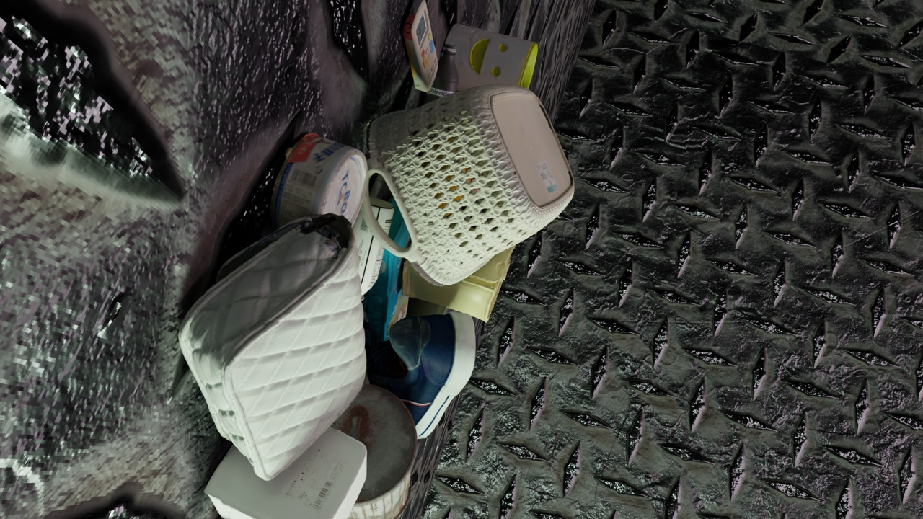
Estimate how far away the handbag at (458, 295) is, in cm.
81.2
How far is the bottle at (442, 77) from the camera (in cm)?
78.8
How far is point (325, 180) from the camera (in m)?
0.493
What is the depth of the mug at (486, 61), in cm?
83.7
